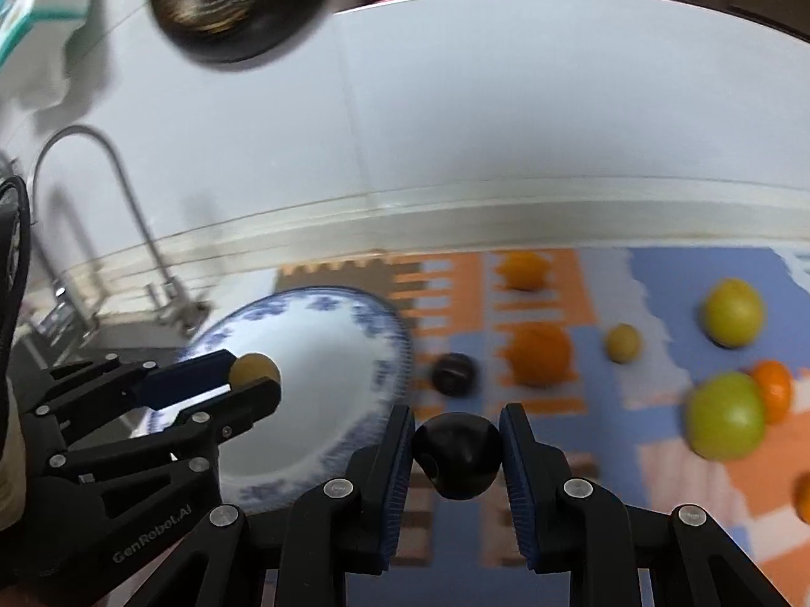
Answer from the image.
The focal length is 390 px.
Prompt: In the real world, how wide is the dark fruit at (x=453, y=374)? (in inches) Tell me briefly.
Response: Best guess: 1.1 inches.

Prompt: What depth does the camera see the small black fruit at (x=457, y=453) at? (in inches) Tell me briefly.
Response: Around 4.1 inches.

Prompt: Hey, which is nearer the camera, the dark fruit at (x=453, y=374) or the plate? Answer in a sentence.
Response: The dark fruit is nearer the lens.

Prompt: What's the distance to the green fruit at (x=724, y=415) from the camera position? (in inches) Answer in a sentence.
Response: It's roughly 6.0 inches from the lens.

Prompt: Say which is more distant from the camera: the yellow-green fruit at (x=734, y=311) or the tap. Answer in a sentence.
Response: I'd go with the tap.

